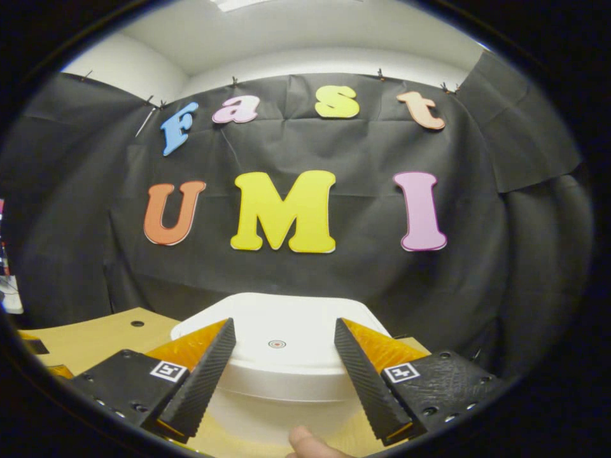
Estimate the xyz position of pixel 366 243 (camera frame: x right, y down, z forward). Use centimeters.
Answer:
(18.9, 5.1, 60.2)

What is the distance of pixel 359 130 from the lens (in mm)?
682

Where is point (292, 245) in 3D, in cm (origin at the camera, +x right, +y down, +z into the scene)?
(-4.1, 5.8, 63.9)

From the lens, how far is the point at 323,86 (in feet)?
2.415

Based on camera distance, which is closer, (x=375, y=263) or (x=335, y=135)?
(x=375, y=263)

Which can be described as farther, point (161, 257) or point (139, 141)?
point (139, 141)

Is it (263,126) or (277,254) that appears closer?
(277,254)

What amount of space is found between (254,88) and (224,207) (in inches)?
29.47

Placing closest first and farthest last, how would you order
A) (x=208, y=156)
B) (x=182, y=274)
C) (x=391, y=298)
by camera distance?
(x=391, y=298)
(x=182, y=274)
(x=208, y=156)

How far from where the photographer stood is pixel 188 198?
700mm

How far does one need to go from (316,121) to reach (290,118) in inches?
4.27

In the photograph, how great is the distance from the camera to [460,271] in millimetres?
537

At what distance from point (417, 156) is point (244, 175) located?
63.9 centimetres

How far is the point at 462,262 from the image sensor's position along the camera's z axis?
21.23 inches

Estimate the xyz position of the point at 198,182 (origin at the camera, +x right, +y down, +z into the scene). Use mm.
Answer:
(-420, -214, 711)

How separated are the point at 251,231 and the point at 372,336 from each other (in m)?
0.595

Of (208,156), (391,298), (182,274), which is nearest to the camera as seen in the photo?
(391,298)

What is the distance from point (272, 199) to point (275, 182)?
0.071 meters

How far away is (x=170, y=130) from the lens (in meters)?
0.794

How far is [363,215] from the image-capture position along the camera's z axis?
2.038ft

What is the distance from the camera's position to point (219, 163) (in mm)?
724

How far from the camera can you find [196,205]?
693mm

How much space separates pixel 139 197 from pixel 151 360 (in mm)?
1000
